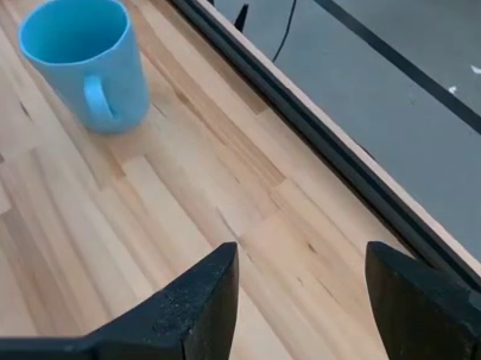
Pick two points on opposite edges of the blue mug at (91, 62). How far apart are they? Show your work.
True span: about 8.5 cm
Endpoints: (56, 92), (132, 28)
Span in pixels = sqrt((132 - 56)^2 + (92 - 28)^2) = 99 px
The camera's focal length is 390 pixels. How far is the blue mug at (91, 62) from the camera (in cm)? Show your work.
Depth = focal length * true span / span in pixels = 390 * 8.5 / 99 = 33.5 cm
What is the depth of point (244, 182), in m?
0.358
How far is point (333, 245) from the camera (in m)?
0.331
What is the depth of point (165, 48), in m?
0.440
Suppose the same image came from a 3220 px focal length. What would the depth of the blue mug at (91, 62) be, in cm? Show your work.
Depth = focal length * true span / span in pixels = 3220 * 8.5 / 99 = 276.5 cm
